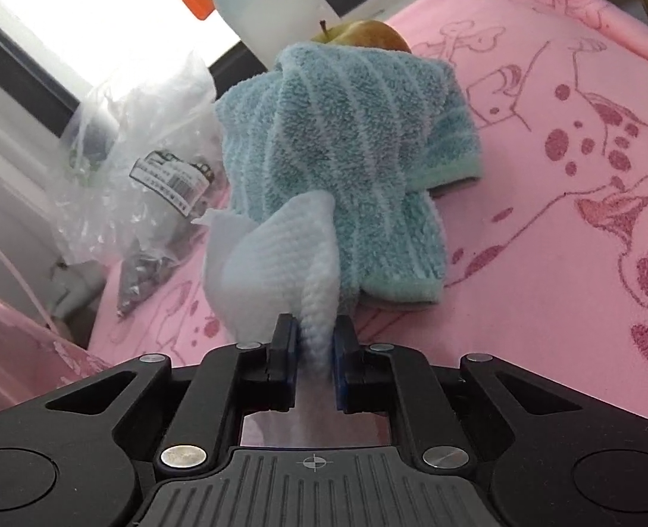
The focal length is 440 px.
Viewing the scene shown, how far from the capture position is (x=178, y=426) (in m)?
0.066

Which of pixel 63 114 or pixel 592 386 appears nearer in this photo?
pixel 592 386

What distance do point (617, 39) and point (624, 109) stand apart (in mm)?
63

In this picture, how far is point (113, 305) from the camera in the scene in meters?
0.372

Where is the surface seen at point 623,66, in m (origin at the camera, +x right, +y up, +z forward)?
(0.143, 0.090, 0.160)

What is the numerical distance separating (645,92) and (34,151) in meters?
0.586

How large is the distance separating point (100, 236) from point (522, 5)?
366mm

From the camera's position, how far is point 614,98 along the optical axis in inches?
6.10

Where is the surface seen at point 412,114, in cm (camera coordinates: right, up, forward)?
(3.2, 5.3, 15.1)

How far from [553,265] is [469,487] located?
0.361 feet

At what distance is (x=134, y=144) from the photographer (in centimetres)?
31.2

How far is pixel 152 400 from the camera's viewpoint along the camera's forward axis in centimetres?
7.7

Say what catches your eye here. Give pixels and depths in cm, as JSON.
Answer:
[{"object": "white paper towel", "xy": [275, 263], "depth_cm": 13.9}, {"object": "pink blanket", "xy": [608, 186], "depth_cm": 13.8}, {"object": "teal towel", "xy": [358, 150], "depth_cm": 15.2}]

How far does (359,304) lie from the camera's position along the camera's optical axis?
0.181m

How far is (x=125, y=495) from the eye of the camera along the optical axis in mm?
48

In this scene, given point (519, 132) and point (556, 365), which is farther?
point (519, 132)

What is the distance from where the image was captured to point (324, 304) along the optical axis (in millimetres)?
127

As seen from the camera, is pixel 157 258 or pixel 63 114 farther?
pixel 63 114
